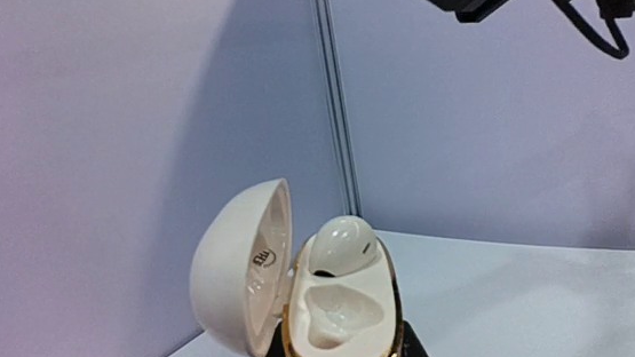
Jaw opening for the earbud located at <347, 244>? around 14 mm
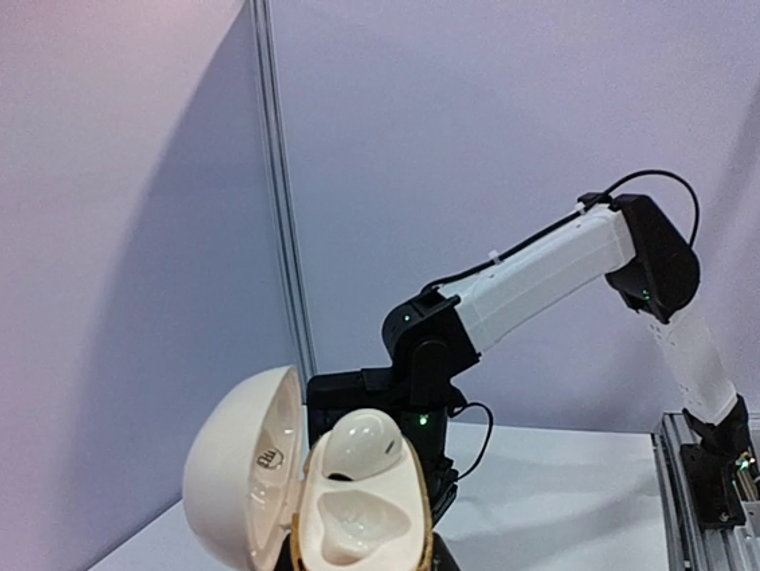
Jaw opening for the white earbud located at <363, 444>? around 14 mm
